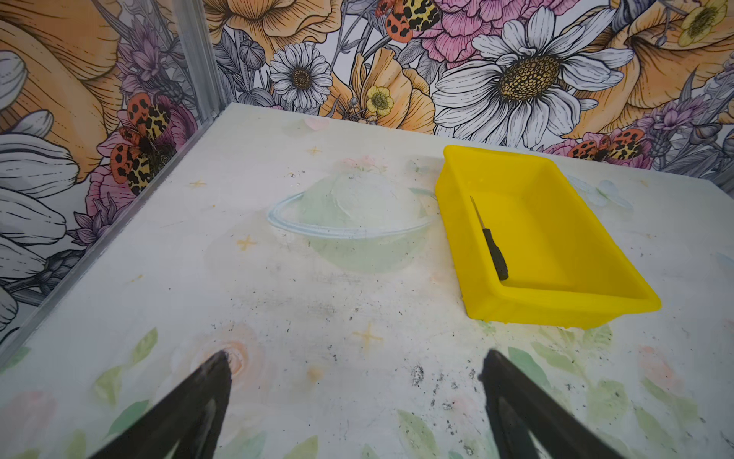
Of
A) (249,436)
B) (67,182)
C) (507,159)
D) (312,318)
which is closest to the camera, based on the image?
(249,436)

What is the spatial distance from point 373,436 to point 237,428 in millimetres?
114

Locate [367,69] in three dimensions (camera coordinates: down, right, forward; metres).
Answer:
(-0.284, 0.017, 0.514)

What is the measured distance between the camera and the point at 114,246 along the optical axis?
0.30 meters

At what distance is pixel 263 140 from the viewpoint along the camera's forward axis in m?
0.48

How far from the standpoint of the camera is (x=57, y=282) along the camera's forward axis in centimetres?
31.1

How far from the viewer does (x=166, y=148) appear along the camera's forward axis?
0.46m

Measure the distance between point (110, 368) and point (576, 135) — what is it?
844 mm

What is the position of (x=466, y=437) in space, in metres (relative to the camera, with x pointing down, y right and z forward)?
(0.180, 0.096, 0.229)

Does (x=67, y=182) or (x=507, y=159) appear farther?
(x=507, y=159)

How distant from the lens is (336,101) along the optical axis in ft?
1.85

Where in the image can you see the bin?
(556, 310)

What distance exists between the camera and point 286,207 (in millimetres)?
378

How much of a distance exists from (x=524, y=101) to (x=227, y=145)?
1.933 ft

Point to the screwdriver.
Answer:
(492, 246)

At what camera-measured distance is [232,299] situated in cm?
28.2

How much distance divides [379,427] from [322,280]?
5.78 inches

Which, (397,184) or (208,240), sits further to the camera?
(397,184)

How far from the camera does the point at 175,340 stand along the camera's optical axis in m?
0.25
